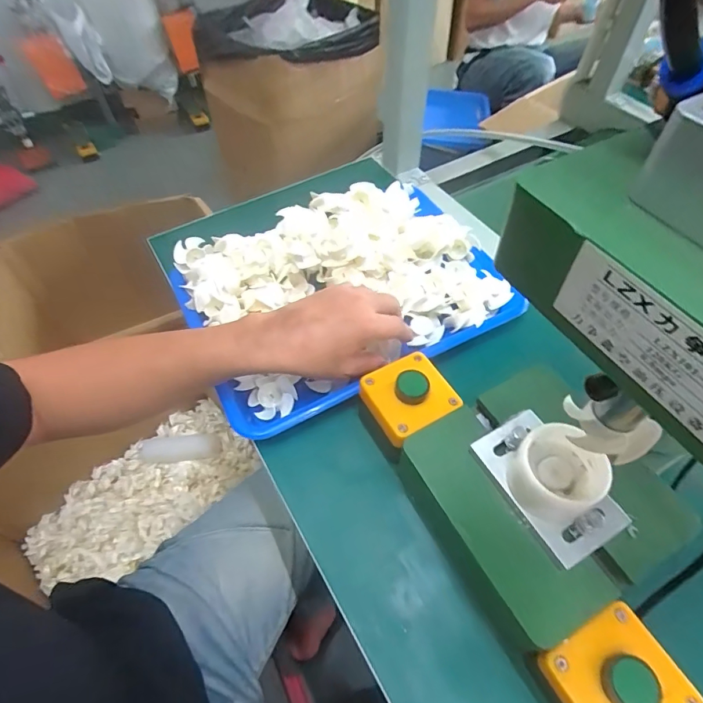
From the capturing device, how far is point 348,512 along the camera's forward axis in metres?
0.383

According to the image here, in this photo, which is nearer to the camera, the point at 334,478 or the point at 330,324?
the point at 330,324

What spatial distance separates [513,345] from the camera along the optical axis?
476 mm

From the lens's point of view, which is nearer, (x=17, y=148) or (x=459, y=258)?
(x=459, y=258)

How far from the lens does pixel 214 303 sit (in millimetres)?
453

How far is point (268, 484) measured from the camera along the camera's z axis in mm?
575

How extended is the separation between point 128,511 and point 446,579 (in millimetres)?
803

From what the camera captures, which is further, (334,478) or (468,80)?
(468,80)

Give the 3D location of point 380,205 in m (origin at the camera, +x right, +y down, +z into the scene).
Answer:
(0.035, -0.176, 0.532)

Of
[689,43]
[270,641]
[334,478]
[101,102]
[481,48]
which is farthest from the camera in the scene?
[101,102]

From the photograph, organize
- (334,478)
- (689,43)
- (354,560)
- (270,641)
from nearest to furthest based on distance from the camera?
(689,43), (354,560), (334,478), (270,641)

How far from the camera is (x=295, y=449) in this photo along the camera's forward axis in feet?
1.361

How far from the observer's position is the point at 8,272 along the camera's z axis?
110.7 centimetres

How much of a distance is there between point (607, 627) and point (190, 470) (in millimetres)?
861

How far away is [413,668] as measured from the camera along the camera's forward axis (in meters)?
0.319

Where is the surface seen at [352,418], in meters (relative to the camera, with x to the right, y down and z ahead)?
(0.001, 0.064, 0.423)

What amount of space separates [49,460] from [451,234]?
92.7 centimetres

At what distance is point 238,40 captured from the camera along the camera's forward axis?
56.93 inches

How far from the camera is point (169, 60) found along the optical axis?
2.008m

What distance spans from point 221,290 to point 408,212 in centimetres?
25.0

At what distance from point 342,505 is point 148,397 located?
0.190m

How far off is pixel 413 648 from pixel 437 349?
9.91 inches

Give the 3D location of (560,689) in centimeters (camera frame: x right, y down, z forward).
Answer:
(12.6, 20.4, 26.6)
